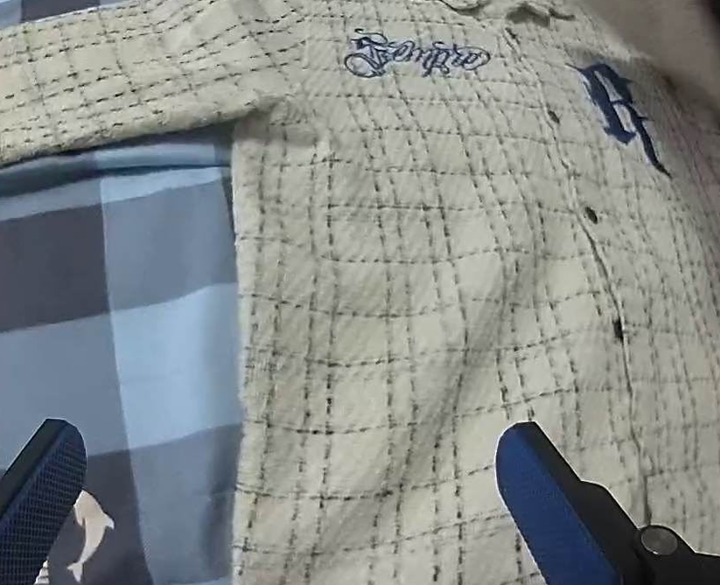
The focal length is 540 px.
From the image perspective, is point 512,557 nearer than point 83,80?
Yes

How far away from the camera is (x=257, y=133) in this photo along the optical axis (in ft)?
1.113

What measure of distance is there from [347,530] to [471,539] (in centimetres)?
6.4

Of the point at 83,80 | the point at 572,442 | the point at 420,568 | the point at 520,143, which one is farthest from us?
the point at 520,143

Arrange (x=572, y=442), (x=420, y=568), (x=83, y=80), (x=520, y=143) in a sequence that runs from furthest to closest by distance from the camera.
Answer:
(x=520, y=143)
(x=83, y=80)
(x=572, y=442)
(x=420, y=568)

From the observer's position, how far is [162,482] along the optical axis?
0.803ft

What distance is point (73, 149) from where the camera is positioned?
30.5 centimetres

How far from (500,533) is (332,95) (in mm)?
313

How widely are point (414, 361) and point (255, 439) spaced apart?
3.82 inches

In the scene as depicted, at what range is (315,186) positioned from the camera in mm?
333

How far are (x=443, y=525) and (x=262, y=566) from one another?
93 millimetres

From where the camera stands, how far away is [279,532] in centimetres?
24.1

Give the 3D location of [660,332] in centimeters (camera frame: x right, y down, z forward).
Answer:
(22.1, 3.1, 35.2)

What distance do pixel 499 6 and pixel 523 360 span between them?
37.1cm

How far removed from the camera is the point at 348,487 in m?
0.260

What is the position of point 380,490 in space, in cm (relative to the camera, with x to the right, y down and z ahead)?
(1.2, 10.1, 26.4)

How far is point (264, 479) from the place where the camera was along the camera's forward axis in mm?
252

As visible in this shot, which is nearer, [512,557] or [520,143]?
[512,557]

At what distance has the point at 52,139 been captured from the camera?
0.293 m

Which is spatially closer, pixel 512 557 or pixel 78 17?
pixel 512 557

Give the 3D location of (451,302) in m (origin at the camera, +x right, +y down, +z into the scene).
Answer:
(0.055, 0.006, 0.320)

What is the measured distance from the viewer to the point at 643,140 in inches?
18.21

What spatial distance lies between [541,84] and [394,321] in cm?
28.5
